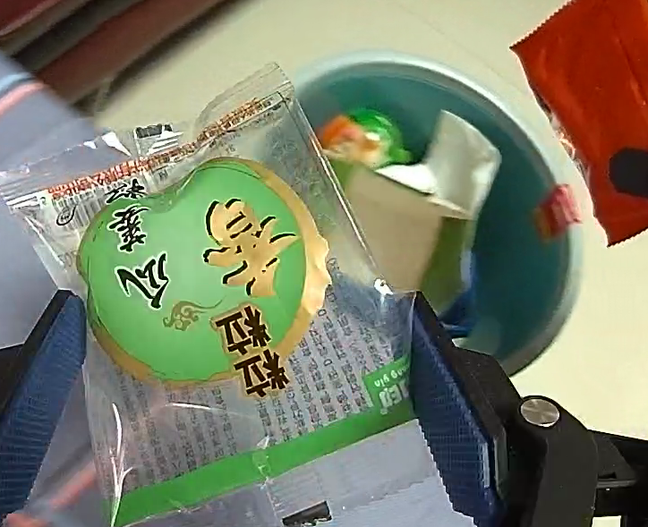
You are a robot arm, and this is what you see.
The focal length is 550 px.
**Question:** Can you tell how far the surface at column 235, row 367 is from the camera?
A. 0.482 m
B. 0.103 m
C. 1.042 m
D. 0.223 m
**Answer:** B

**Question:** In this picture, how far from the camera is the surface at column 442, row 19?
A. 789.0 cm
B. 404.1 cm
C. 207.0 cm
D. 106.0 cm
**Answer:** D

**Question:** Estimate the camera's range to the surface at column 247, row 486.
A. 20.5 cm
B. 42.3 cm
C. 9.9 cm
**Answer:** C

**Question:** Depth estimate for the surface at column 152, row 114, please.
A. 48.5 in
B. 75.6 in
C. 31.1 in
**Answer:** C

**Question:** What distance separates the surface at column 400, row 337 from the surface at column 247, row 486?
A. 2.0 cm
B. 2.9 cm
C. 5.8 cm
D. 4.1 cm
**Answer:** D

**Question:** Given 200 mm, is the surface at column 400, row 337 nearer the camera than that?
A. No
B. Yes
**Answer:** B

